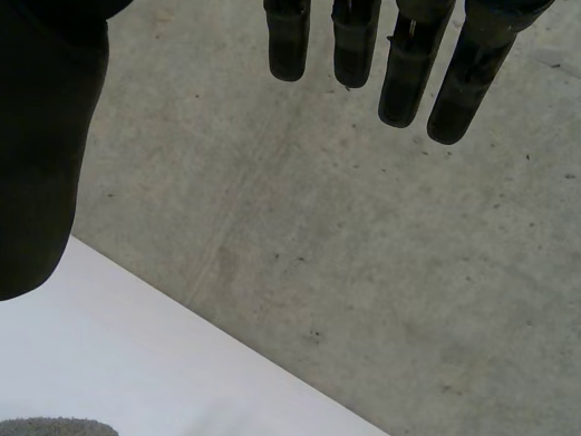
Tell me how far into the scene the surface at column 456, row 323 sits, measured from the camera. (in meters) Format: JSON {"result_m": 0.630}
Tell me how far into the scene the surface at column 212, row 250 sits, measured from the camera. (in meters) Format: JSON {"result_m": 0.708}
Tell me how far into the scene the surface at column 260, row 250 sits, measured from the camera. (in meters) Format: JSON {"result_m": 0.691}
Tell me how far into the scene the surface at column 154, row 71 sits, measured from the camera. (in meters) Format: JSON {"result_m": 0.720}
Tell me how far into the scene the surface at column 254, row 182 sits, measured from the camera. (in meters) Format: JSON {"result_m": 0.689}
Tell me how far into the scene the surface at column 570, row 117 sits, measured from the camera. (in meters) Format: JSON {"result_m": 0.589}
